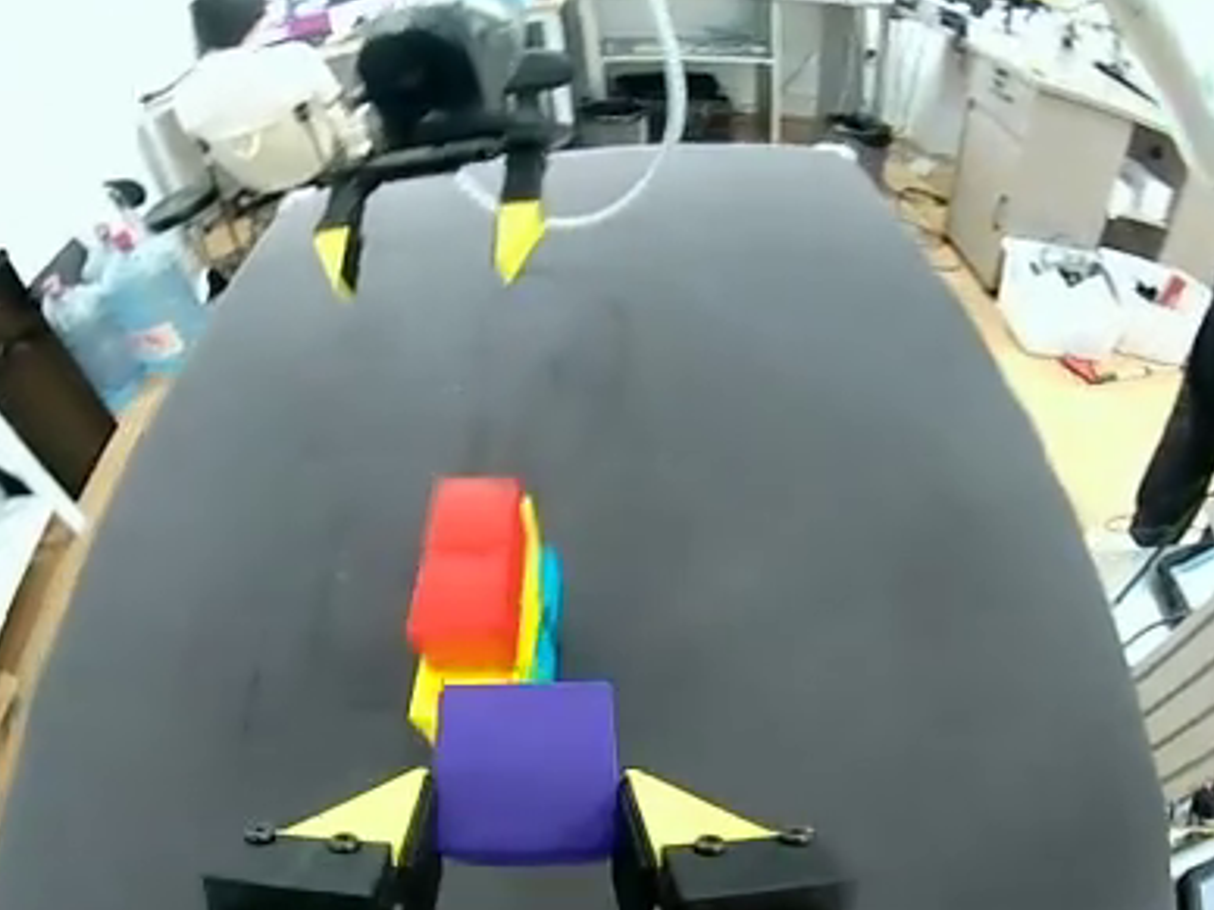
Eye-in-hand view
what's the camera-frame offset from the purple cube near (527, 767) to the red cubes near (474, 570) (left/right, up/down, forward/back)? Left 17 mm / up 27 mm / forward 107 mm.
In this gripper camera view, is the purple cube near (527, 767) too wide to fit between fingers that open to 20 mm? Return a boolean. True
